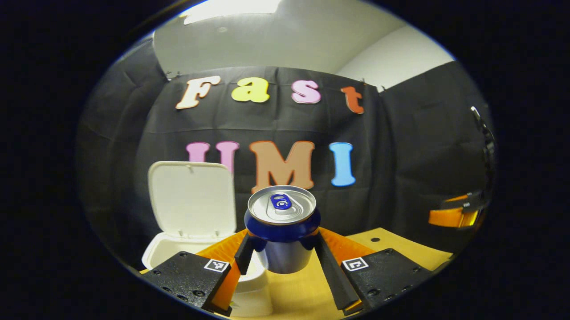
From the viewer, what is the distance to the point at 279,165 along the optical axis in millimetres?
685

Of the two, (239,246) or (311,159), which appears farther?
(311,159)

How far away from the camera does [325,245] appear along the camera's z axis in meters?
0.10

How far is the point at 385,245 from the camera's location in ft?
1.37

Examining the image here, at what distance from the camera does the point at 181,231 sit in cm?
21.1

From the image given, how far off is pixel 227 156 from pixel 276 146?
0.817ft

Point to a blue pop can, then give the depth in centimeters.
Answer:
(282, 229), 9.2 centimeters

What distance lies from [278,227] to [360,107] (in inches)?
37.87

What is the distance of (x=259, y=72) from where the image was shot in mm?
787

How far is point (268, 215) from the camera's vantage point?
0.10m

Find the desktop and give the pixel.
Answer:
(401, 251)

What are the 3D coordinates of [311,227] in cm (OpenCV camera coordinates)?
(2.1, 6.0, 9.9)

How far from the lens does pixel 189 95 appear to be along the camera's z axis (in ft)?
2.18

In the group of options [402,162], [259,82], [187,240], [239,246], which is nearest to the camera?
[239,246]

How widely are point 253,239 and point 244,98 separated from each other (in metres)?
0.82

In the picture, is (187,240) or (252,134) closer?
(187,240)

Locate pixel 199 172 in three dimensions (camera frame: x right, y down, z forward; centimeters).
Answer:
(-16.9, 2.5, 24.2)

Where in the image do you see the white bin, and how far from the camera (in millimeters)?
(193, 204), 234 millimeters

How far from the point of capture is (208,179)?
0.25 m

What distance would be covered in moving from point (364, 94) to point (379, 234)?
1.01 metres
